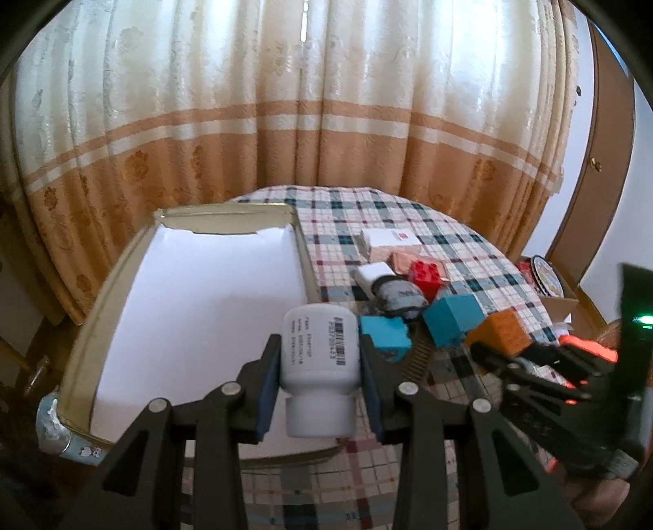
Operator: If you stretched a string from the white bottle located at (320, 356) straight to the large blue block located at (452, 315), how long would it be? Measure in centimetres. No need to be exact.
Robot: Approx. 15 cm
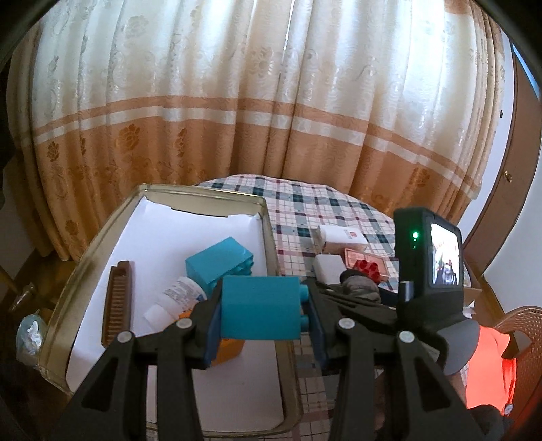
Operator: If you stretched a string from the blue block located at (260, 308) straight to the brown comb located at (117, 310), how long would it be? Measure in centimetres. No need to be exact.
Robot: Approx. 15 cm
